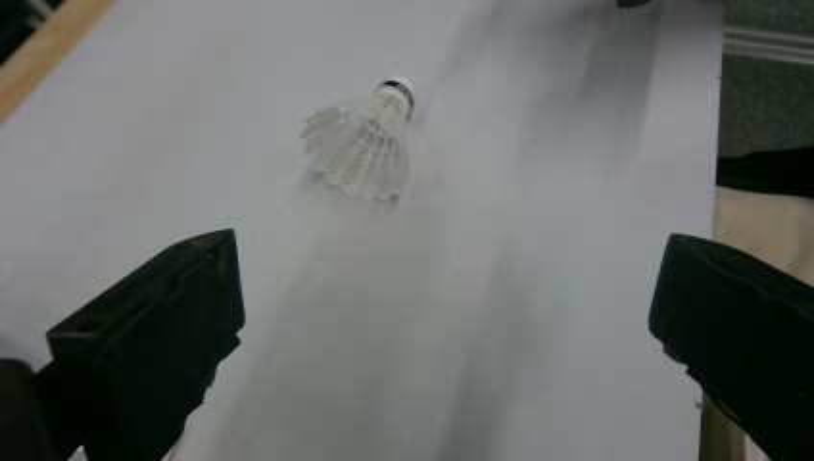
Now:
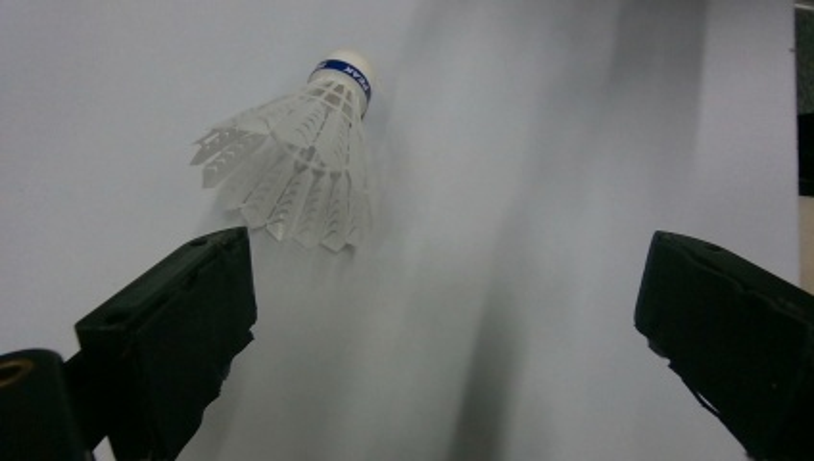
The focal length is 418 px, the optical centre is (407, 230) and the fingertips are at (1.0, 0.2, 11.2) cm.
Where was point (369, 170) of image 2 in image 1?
[410, 152]
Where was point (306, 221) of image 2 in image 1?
[366, 184]
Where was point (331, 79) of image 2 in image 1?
[387, 92]
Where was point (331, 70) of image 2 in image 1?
[388, 86]
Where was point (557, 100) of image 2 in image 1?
[544, 109]
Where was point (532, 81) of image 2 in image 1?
[527, 95]
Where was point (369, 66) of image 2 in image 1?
[413, 84]
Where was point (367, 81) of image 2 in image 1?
[411, 94]
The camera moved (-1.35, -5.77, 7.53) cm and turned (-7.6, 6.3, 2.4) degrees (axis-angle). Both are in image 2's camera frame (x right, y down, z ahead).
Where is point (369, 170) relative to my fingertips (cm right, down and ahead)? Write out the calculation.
Match in image 1: (410, 152)
Lens distortion: small
With the camera's turn undone = (410, 152) rotated by (7.6, -6.3, -2.4) degrees = (359, 93)
Disparity in y = 93 − 170 = -77 px
Pixels from centre = 93 − 230 = -137 px
Depth = (focal length × move down − pixels from centre × move ahead) ÷ disparity = (418 × (-5.77) − (-137) × 7.53) ÷ (-77) = (-2411.86 − (-1031.61)) ÷ (-77) = -1380.25 ÷ (-77) = 17.9 cm
Right of the camera = (x − centre x) × depth ÷ focal length = (369 − 407) × 17.9 ÷ 418 = -1.6 cm
Down from the camera = (y − centre y) × depth ÷ focal length = (170 − 230) × 17.9 ÷ 418 = -2.6 cm
From the fingertips = (right, down, depth) − fingertips = (-1.6, -2.6, 17.9) − (1.0, 0.2, 11.2) = (-2.6, -2.8, 6.7) cm
Is that point where the fingertips would close? no
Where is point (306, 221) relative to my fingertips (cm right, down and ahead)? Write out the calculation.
Match in image 1: (366, 184)
Lens distortion: small
With the camera's turn undone = (366, 184) rotated by (7.6, -6.3, -2.4) degrees = (314, 128)
Disparity in y = 128 − 221 = -93 px
Pixels from centre = 128 − 230 = -102 px
Depth = (focal length × move down − pixels from centre × move ahead) ÷ disparity = (418 × (-5.77) − (-102) × 7.53) ÷ (-93) = (-2411.86 − (-768.06)) ÷ (-93) = -1643.8 ÷ (-93) = 17.7 cm
Right of the camera = (x − centre x) × depth ÷ focal length = (306 − 407) × 17.7 ÷ 418 = -4.3 cm
Down from the camera = (y − centre y) × depth ÷ focal length = (221 − 230) × 17.7 ÷ 418 = -0.4 cm
From the fingertips = (right, down, depth) − fingertips = (-4.3, -0.4, 17.7) − (1.0, 0.2, 11.2) = (-5.3, -0.6, 6.5) cm
Is that point where the fingertips would close? no
